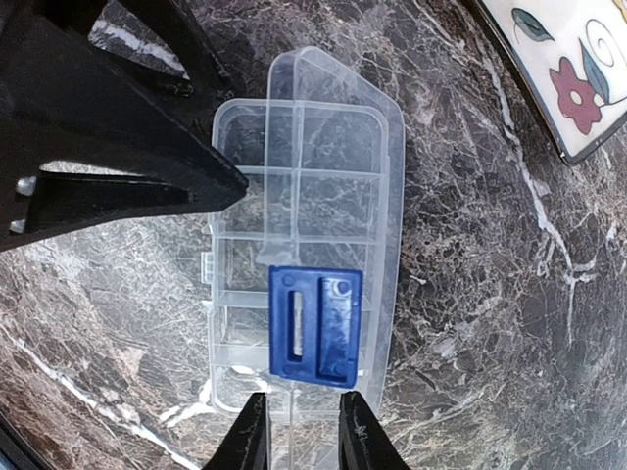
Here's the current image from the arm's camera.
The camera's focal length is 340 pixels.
<question>How far does the spot at pixel (340, 103) lie from the point of view of this shot?</question>
<answer>13.1 centimetres</answer>
<question>Compare the spot at pixel (251, 119) with the spot at pixel (329, 371): which one is closer to the camera?</question>
<answer>the spot at pixel (329, 371)</answer>
<question>So how far away from us is the spot at pixel (421, 25) in this picture?</question>
<answer>13.2 centimetres</answer>
<question>please estimate depth for the spot at pixel (412, 295)</question>
<answer>14.4 centimetres</answer>
<question>What's the distance from my viewpoint to the spot at pixel (98, 234)?</question>
<answer>13.2 centimetres</answer>
<question>What's the distance between the spot at pixel (226, 302) and the spot at pixel (412, 295)?</question>
<answer>8.1 centimetres</answer>
